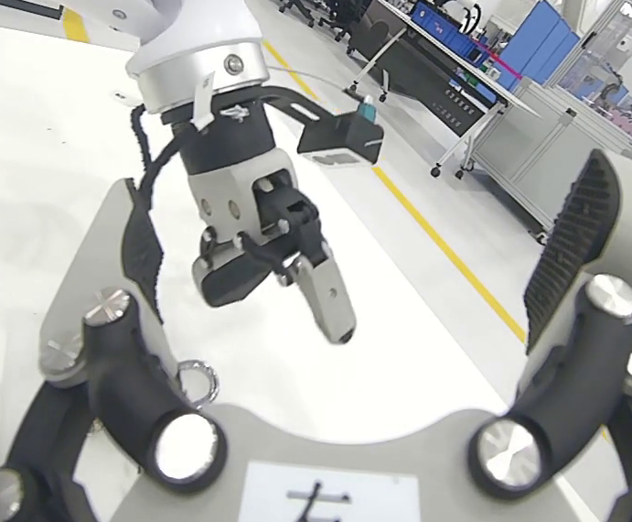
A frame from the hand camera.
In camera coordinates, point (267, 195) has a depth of 25.0 centimetres.
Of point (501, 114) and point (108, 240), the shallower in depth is point (108, 240).
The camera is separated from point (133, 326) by 8.3 centimetres.
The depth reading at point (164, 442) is 6.6 centimetres.
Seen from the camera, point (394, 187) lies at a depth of 247.3 centimetres.
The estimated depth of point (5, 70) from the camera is 47.4 centimetres.
